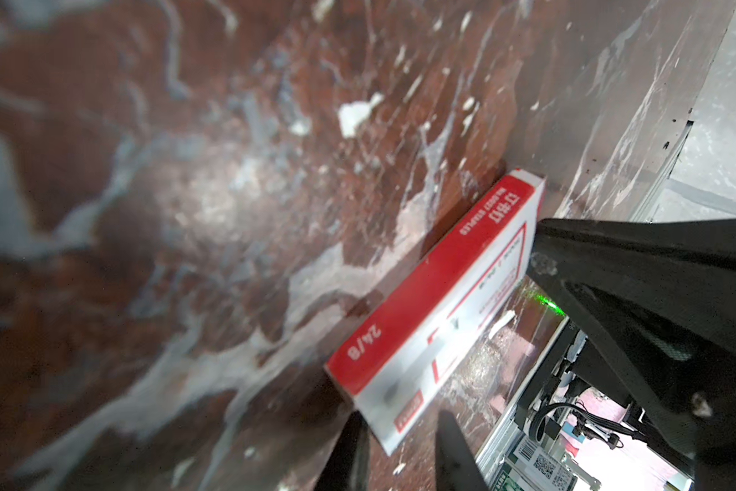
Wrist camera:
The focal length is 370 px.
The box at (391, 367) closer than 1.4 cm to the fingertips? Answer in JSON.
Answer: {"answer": false}
